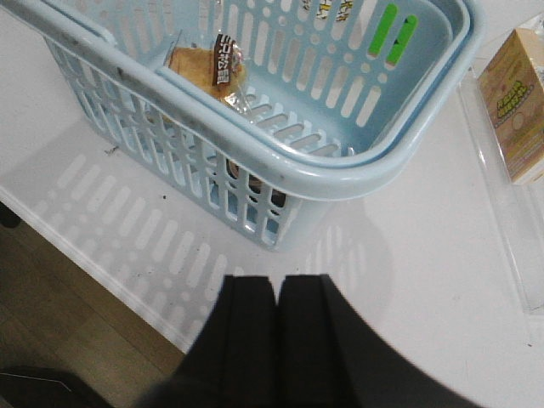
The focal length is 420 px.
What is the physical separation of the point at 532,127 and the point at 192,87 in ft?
1.208

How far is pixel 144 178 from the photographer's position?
0.409 metres

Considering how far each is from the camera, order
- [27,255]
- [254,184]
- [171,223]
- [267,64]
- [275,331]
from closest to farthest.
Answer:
[275,331]
[254,184]
[171,223]
[267,64]
[27,255]

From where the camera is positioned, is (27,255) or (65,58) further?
(27,255)

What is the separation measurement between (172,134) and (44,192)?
0.510ft

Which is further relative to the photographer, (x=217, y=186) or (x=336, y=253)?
(x=336, y=253)

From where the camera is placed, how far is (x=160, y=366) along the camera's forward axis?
42.56 inches

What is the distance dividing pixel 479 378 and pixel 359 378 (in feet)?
1.159

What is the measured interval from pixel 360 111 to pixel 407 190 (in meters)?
0.097

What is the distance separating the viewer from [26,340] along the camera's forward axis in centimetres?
107.3

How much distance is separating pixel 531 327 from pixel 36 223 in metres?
0.456

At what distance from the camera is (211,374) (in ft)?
0.247

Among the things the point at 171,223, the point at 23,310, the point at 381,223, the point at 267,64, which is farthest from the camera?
the point at 23,310

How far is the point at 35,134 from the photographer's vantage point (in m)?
0.419

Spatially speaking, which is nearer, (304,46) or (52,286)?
(304,46)

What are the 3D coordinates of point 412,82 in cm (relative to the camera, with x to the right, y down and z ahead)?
(12.1, -9.4, 35.5)

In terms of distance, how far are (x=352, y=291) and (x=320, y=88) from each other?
213 mm

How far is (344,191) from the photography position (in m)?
0.220

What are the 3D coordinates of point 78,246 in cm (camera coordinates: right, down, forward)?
(-16.7, 4.6, 36.8)

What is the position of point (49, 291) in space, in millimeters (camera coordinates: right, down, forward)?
(-593, 264, 1141)

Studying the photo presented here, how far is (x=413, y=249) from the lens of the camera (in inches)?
16.17

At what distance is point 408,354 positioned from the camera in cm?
36.0

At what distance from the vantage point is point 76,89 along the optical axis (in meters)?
0.361
